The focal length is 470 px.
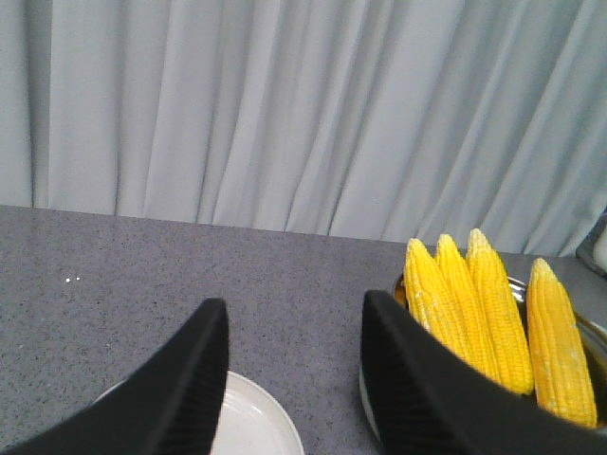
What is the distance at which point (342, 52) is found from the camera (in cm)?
70.7

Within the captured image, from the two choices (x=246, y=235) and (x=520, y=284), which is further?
(x=246, y=235)

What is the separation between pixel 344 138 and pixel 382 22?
18.7 centimetres

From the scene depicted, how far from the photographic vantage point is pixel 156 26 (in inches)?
25.66

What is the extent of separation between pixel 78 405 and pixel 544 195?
88.5cm

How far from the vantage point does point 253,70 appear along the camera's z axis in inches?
27.30

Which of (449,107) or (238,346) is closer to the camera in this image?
(238,346)

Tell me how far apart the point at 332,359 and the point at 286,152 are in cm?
35.3

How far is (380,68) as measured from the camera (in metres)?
0.753

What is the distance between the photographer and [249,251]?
753mm

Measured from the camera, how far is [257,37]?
0.675m

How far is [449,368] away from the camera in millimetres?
82

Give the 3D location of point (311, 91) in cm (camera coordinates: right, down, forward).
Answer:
(3.0, -18.3, 74.0)

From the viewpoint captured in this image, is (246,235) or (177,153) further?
(246,235)

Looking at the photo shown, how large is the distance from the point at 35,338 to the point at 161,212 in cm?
31.3

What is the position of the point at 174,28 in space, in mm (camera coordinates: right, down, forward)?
(-160, -242, 639)

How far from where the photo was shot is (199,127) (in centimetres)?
72.4

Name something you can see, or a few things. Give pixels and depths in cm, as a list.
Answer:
- white plate (251, 421): 45.0 cm
- corn (474, 303): 49.3 cm
